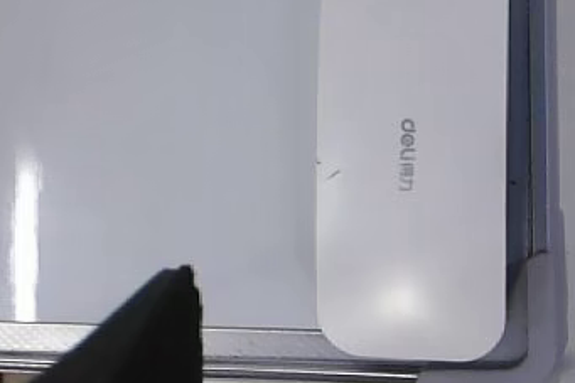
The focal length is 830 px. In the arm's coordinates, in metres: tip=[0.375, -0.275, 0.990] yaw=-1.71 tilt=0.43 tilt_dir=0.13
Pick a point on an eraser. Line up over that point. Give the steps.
Eraser: pixel (412, 156)
Spot straight below the gripper: (431, 219)
Offset right in the picture ≈ -0.007 m
Offset up in the picture ≈ 0.019 m
Picture right, in the arm's axes = (cos(yaw), sin(yaw)) = (cos(-1.71), sin(-1.71)) = (-0.139, -0.990)
Picture up, in the arm's axes = (-sin(yaw), cos(yaw)) = (0.990, -0.139)
Move = offset right × picture right + offset up × picture up = -0.007 × (-0.139, -0.990) + 0.019 × (0.990, -0.139) = (0.020, 0.004) m
New position = tip + move = (0.375, -0.275) + (0.020, 0.004) = (0.395, -0.271) m
Length of the move = √(0.020² + 0.004²) = 0.02040 m
Lined up already (within 0.02 m)? 0.02040 ≥ 0.02, so no
